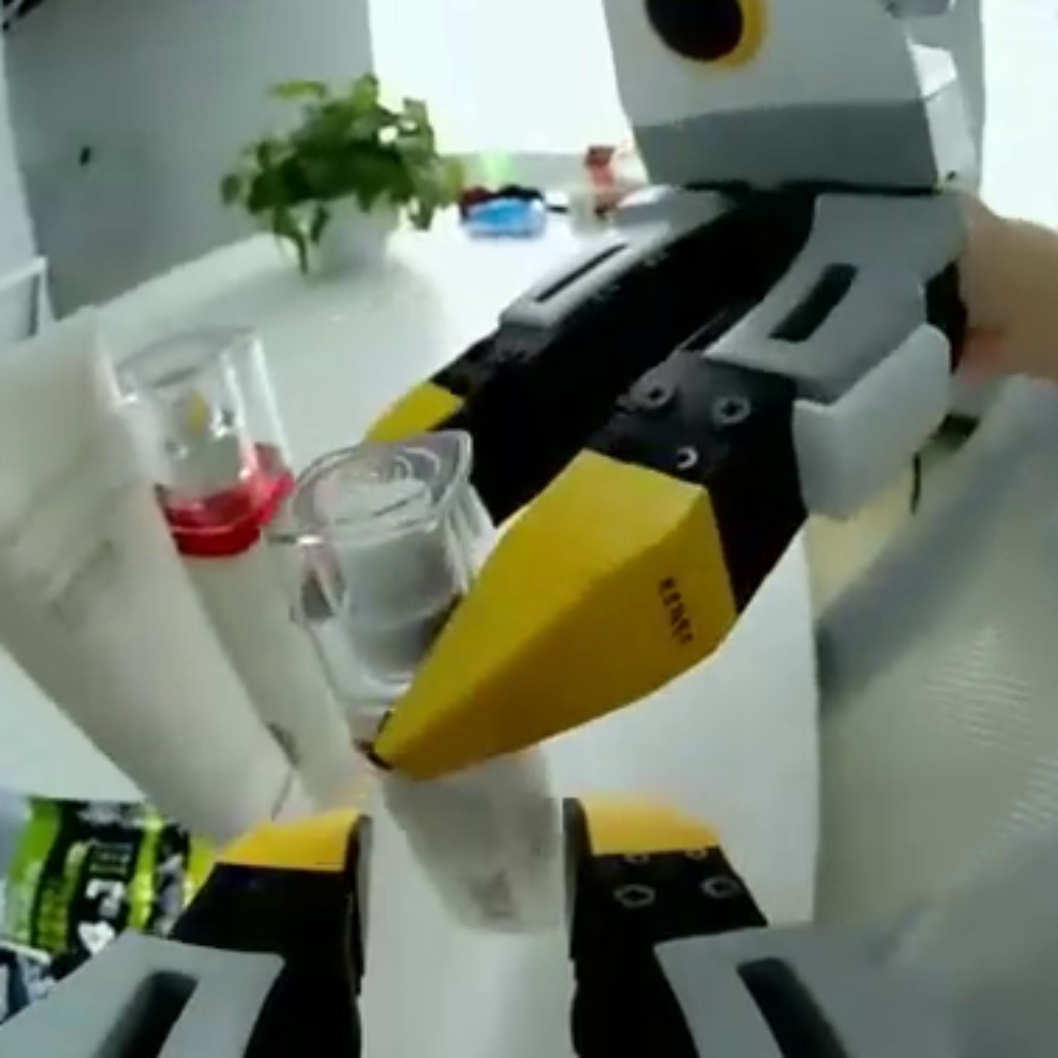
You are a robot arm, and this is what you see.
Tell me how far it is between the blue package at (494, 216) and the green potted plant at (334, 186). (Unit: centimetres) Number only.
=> 38
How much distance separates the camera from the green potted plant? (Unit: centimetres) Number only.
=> 77
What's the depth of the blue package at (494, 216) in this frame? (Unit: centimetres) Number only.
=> 104
